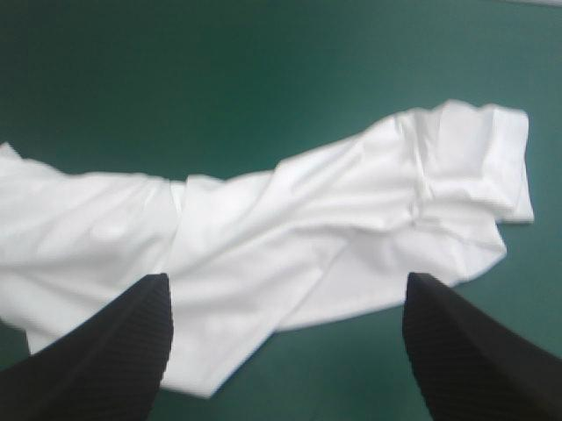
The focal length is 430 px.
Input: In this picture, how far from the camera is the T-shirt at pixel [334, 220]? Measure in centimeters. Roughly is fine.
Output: 34 centimeters.
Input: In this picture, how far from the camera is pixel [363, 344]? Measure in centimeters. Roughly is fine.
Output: 31 centimeters.
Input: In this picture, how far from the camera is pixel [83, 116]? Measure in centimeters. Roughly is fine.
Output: 44 centimeters.
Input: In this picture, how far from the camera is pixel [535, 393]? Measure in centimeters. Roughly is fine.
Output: 7 centimeters.
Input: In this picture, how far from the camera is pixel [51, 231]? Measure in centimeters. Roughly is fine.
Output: 35 centimeters.
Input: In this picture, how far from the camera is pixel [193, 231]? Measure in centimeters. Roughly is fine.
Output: 34 centimeters.
